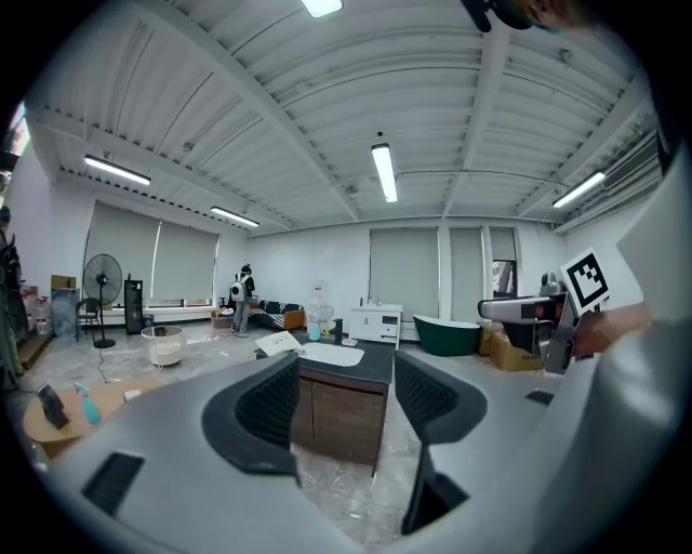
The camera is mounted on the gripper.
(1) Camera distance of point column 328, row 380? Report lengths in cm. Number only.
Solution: 70.5
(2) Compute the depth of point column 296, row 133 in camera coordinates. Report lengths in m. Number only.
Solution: 1.369
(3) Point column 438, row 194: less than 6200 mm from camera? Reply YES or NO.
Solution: YES.
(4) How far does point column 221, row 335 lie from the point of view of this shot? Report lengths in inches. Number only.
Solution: 108.9
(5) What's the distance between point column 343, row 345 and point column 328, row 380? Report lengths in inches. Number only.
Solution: 15.9
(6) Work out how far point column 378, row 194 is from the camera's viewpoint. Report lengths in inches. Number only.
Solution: 110.5
